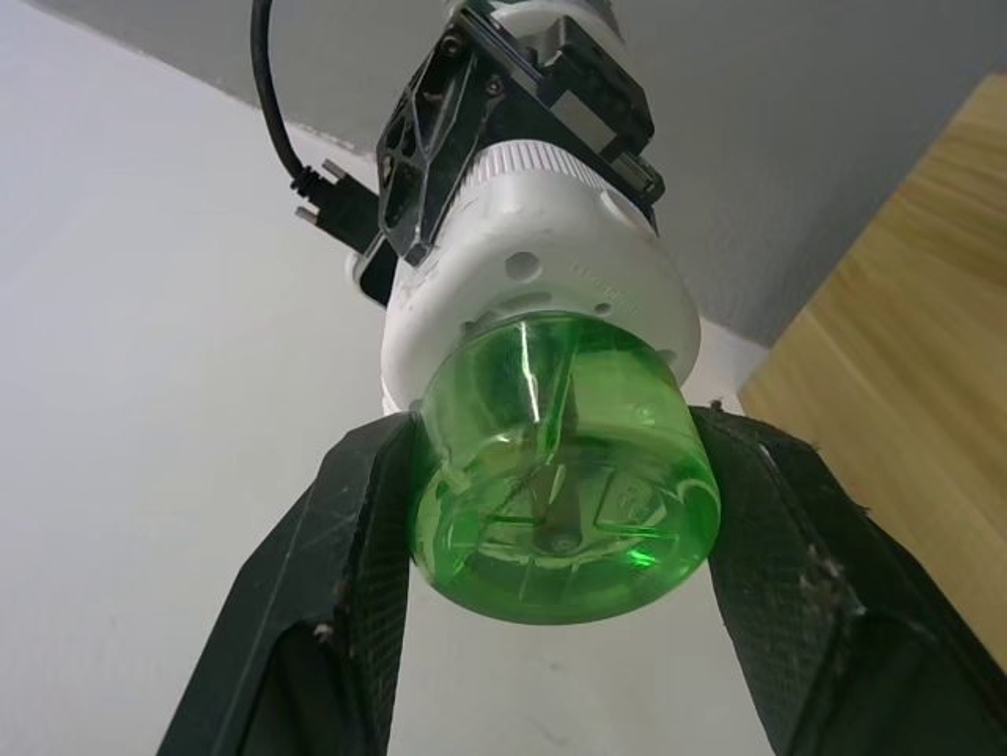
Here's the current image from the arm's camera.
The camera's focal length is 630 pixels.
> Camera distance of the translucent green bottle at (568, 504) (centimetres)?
8.3cm
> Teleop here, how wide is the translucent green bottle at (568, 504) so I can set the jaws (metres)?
0.038m
